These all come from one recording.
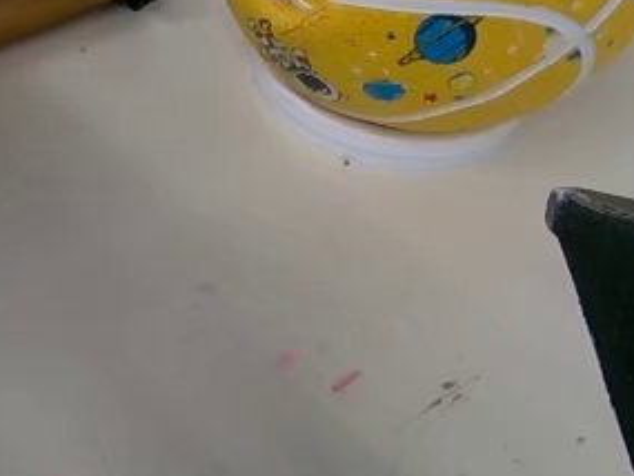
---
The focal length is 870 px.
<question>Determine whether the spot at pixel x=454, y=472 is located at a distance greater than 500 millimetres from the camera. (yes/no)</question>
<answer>no</answer>
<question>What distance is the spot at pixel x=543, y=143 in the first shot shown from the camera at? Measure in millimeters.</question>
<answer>~368 millimetres</answer>
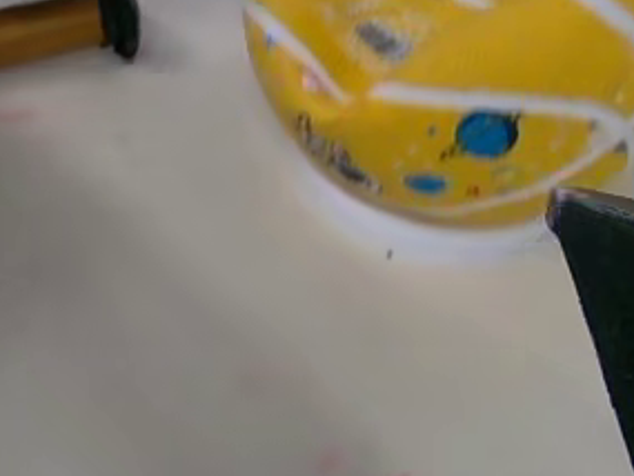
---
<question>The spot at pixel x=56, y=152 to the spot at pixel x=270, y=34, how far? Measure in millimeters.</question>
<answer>~112 millimetres</answer>
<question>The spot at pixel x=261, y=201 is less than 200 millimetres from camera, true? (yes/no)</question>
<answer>no</answer>
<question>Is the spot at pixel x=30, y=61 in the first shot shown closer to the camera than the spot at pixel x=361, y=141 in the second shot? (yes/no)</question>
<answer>no</answer>
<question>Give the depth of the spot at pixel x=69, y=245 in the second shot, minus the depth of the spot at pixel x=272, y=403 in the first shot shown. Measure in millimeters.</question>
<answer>58 millimetres</answer>
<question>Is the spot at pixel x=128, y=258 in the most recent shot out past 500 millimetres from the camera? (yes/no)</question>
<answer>no</answer>
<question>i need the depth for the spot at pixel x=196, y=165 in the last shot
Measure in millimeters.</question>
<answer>~365 millimetres</answer>
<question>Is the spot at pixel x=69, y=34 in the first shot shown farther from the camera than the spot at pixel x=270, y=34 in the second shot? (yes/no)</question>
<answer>yes</answer>
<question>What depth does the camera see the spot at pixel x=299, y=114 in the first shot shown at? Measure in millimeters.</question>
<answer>~345 millimetres</answer>
